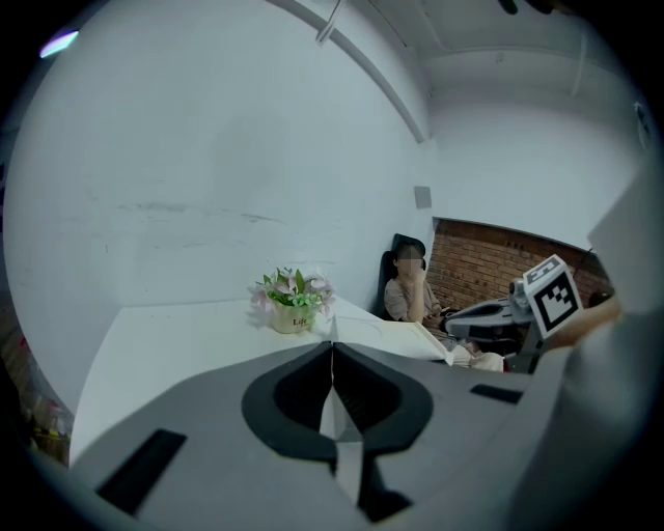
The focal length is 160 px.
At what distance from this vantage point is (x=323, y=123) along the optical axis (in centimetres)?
53.8

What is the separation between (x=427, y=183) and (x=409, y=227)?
50.3 centimetres

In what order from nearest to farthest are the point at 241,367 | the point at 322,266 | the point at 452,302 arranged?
the point at 241,367 → the point at 322,266 → the point at 452,302

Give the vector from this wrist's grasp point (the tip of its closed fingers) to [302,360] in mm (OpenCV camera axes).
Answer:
(-25, 0, -31)

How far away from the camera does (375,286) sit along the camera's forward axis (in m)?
1.17

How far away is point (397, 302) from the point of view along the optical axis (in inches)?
35.85

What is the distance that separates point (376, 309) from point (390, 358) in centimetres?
123.5

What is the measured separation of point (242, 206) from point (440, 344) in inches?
26.36

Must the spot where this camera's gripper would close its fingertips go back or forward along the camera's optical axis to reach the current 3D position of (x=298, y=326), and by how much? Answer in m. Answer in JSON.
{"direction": "forward", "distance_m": 0.288}

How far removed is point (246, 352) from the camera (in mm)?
295

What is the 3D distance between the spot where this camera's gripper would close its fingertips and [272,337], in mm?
331

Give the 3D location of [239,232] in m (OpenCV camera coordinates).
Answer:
(-0.300, -0.107, 0.458)

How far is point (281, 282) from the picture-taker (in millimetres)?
392

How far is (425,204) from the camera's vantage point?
1327 millimetres

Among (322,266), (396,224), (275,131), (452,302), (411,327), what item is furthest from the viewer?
(452,302)

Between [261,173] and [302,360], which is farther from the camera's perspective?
[261,173]

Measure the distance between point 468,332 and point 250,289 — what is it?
1.405 feet

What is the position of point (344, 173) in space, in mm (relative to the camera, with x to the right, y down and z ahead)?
(62, -447, 694)

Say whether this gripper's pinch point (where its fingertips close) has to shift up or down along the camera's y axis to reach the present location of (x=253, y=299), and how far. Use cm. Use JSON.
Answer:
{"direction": "down", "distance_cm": 2.7}

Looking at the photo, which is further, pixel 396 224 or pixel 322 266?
pixel 396 224

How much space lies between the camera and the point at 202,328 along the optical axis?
0.32 meters

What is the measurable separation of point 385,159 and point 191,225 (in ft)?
3.60

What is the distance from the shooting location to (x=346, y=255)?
839mm

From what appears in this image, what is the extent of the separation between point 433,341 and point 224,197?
695 mm

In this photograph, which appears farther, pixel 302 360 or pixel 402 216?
pixel 402 216

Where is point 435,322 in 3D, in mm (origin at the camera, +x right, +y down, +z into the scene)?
(676, 370, 889)

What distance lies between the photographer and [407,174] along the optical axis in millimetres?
1145
